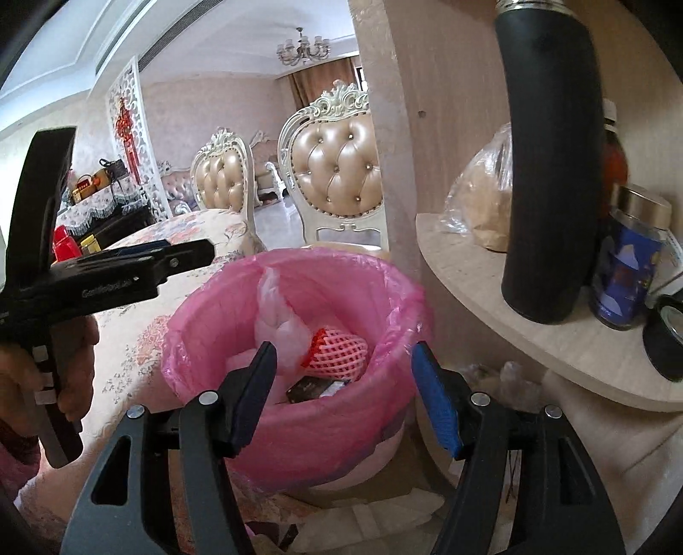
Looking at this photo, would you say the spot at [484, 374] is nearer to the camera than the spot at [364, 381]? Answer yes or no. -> No
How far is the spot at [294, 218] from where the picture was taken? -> ~3555 mm
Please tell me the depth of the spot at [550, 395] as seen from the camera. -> ~345 mm
